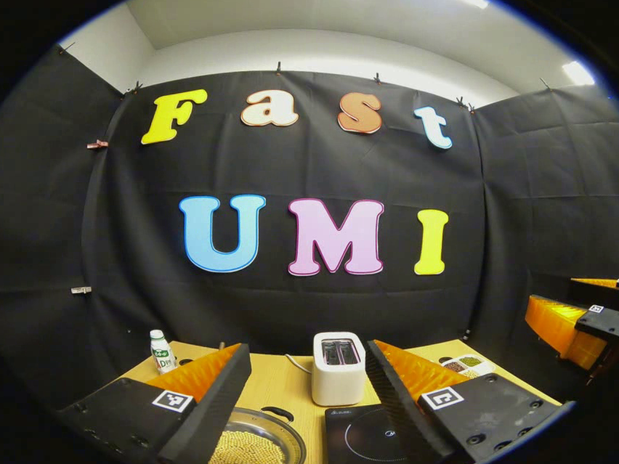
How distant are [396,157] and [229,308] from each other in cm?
91.6

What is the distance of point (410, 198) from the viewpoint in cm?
83.2

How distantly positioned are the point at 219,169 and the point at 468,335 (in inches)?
55.48

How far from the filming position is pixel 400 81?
83.9 cm

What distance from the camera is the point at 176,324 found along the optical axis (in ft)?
2.50

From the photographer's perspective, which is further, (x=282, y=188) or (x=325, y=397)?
(x=282, y=188)

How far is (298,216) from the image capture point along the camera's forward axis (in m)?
0.82

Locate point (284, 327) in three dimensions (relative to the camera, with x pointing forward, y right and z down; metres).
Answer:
(0.826, -0.096, 0.414)

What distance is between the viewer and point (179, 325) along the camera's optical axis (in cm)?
76.5

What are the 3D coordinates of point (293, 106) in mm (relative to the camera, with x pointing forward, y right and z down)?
(802, -65, -563)

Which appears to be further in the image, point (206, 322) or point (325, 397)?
point (206, 322)

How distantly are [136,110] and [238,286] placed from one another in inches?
42.64

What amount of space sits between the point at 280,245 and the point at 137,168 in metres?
0.73

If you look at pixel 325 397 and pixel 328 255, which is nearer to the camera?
pixel 325 397

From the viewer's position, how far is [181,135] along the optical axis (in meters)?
0.78

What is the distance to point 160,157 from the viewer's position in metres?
0.78

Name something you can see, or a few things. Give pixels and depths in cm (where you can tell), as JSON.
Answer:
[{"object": "toaster", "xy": [338, 369], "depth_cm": 41.5}, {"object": "pot", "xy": [253, 449]}, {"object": "wooden table", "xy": [284, 387], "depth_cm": 52.2}]

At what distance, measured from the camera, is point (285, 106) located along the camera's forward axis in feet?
2.63
